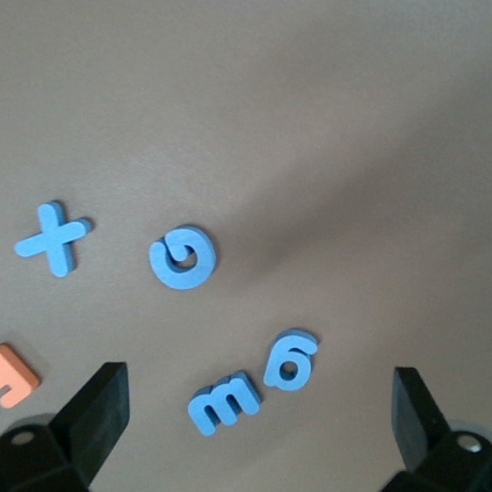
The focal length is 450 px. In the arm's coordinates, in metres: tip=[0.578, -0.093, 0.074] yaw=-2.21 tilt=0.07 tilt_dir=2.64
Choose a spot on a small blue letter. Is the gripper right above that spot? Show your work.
Small blue letter: at (294, 346)
Spot straight below the gripper: (268, 310)
Gap right in the picture ~ 0.014 m
Gap up in the picture ~ -0.018 m
Picture right, in the arm's axes = (cos(yaw), sin(yaw)) = (cos(-2.21), sin(-2.21)) = (-0.597, -0.803)
Picture up, in the arm's axes = (-sin(yaw), cos(yaw)) = (0.803, -0.597)
Move = gap right * picture right + gap up * picture up = 0.014 * (-0.597, -0.803) + (-0.018) * (0.803, -0.597) = (-0.023, 0.000) m
New position = tip + move = (0.578, -0.093) + (-0.023, 0.000) = (0.555, -0.093) m
Distance to move = sqrt((-0.023)**2 + 0.000**2) = 0.023 m
Lined up (within 0.02 m)? 0.023 >= 0.02, so no
